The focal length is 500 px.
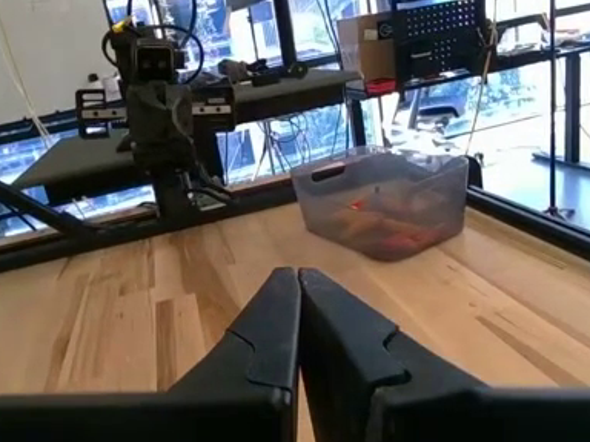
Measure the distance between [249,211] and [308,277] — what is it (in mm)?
681

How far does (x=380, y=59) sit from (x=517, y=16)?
1213 millimetres

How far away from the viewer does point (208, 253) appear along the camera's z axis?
0.65 m

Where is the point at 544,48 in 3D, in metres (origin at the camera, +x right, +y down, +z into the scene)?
(1.307, -0.912, 2.690)

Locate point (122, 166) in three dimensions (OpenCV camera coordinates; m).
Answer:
(-0.361, -0.114, 1.014)

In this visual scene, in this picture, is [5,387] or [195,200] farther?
[195,200]

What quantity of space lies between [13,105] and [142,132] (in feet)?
9.66

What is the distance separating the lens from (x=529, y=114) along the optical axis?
11.877 feet

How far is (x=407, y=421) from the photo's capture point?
0.05 metres

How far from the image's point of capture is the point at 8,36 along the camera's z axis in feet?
9.34

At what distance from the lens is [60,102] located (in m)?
3.02

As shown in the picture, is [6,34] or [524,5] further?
[524,5]

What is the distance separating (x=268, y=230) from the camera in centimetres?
69.4

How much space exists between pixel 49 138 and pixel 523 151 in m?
3.21

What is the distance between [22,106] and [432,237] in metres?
3.12

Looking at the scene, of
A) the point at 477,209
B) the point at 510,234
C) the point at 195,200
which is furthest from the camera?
the point at 195,200

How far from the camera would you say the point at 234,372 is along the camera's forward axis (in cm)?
6.3

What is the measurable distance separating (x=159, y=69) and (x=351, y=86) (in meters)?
0.63

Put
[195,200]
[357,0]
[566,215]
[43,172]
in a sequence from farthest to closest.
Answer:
1. [357,0]
2. [566,215]
3. [43,172]
4. [195,200]

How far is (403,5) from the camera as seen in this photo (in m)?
2.33

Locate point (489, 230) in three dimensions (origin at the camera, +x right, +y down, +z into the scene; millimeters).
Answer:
(218, 11, 582)

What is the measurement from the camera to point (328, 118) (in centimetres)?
324.5

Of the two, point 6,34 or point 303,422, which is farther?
point 6,34
